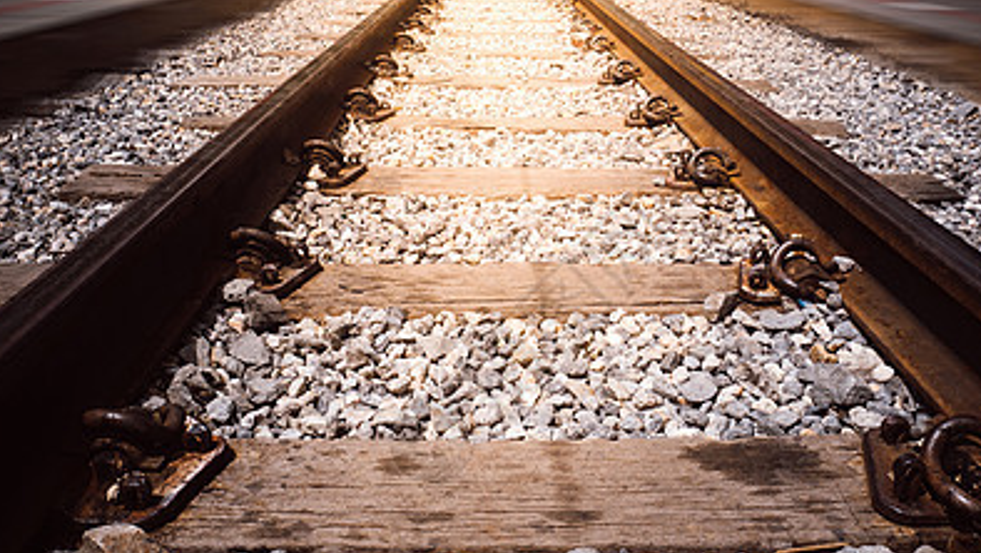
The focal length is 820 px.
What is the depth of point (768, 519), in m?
0.75
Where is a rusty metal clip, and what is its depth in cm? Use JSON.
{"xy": [947, 474], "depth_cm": 75.8}
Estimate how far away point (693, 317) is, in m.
1.09
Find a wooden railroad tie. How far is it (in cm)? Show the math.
Position in the image: (536, 496)
Opposite edges: (155, 534), (947, 534)
Apparent size = 947 − 155 = 792 px
Physical size ≈ 74.7 cm
Depth = focal length × physical size ÷ apparent size = 820 × 74.7 ÷ 792 = 77.3 cm
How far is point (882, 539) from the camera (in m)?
0.74
